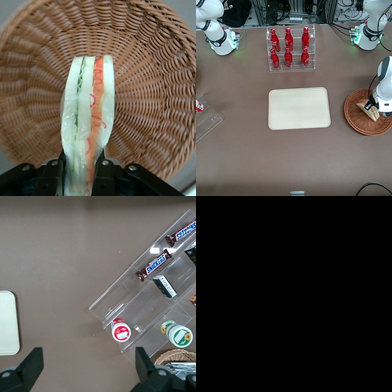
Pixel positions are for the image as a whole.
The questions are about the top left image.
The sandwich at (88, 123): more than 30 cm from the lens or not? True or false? False
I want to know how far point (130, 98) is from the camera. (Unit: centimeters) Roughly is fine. 24 cm
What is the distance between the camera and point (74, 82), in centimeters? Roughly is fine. 16 cm
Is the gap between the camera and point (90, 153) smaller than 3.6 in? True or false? False
